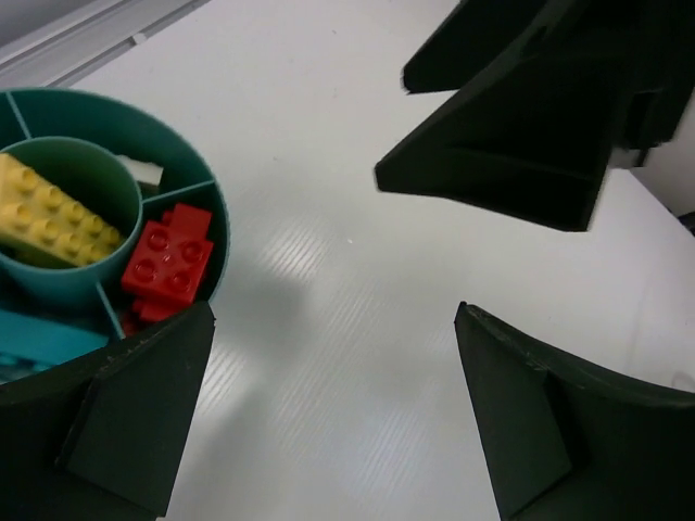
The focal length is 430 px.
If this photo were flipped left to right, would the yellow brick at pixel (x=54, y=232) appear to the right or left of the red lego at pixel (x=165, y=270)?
Right.
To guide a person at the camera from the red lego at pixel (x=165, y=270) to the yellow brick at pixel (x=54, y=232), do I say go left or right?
Left.
